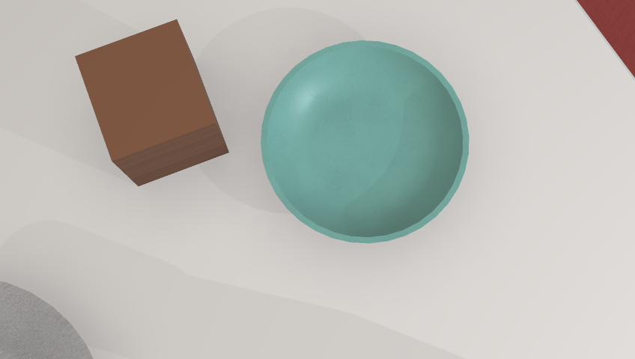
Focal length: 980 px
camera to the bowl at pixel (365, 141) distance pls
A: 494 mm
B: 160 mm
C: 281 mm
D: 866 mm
A: 494 mm
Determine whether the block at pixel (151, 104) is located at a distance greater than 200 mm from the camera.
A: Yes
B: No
A: Yes
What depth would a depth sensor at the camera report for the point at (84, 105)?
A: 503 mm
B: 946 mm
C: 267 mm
A: 503 mm
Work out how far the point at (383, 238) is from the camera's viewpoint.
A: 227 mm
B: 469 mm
B: 469 mm
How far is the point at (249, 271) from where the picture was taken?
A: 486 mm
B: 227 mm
A: 486 mm
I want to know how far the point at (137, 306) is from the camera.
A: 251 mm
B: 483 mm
B: 483 mm
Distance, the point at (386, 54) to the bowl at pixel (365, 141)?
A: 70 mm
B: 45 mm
B: 45 mm
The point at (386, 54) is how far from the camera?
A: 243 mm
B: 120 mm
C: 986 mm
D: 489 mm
D: 489 mm
